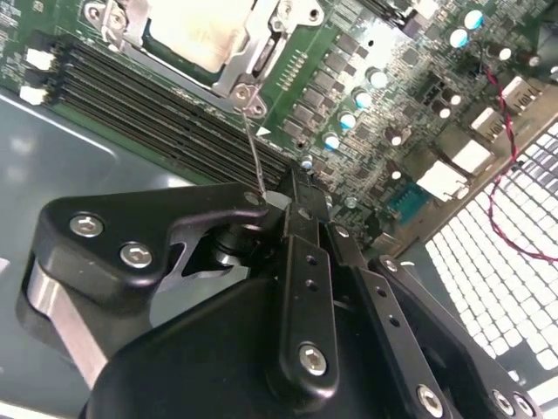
Find the distance between the silver cpu cover at (262,52) and the pale cpu at (196,30).
Measured point to point, the silver cpu cover at (262,52) and the pale cpu at (196,30) are 3.4 centimeters apart.
Checking: how far is the pale cpu at (196,30) from my camera right now?
The pale cpu at (196,30) sits 16.6 centimeters from the camera.
Is it the spot at pixel (261,221) or the silver cpu cover at (262,52) that's closer to the camera?
Of the silver cpu cover at (262,52) and the spot at pixel (261,221), the one nearer the lens is the spot at pixel (261,221).
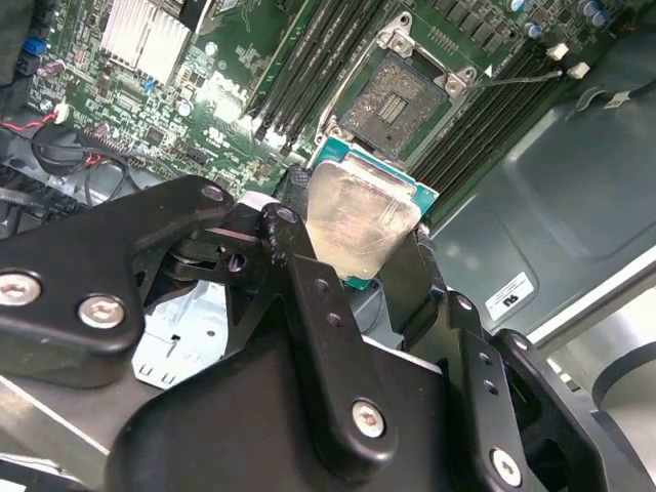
Find the distance between the cpu at (358,221) and the spot at pixel (419,407).
Measured point to point, the cpu at (358,221) and the spot at pixel (419,407) are 7.8 centimeters apart.
Checking: how far is the spot at pixel (546,432) from my camera right now?
The spot at pixel (546,432) sits 9.4 centimeters from the camera.
Is it the cpu at (358,221) or the spot at pixel (598,336) that's closer to the camera?
Of the spot at pixel (598,336) and the cpu at (358,221), the one nearer the lens is the cpu at (358,221).
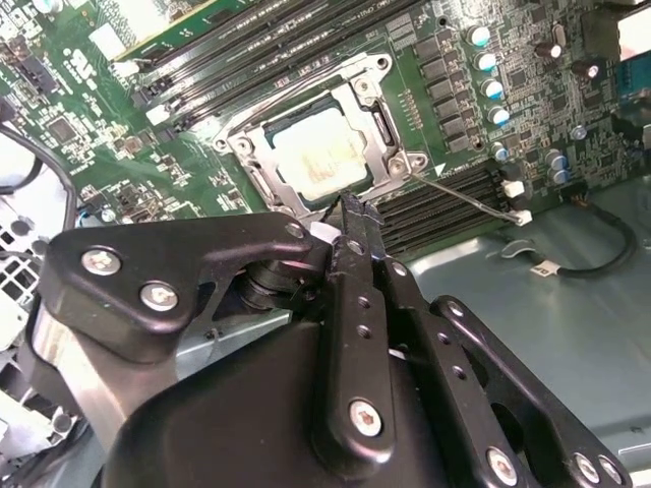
Find the distance between the spot at pixel (24,57) and the thin metal lever rod at (468,198).
Measured point to point, the spot at pixel (24,57) and the thin metal lever rod at (468,198) are 24.2 centimeters apart.
Checking: how far is the thin metal lever rod at (468,198) from my camera right now?
The thin metal lever rod at (468,198) sits 23.2 centimeters from the camera.
Is it the spot at pixel (83,280) or the spot at pixel (560,350) that's closer to the camera?
Of the spot at pixel (560,350) and the spot at pixel (83,280), the one nearer the lens is the spot at pixel (83,280).
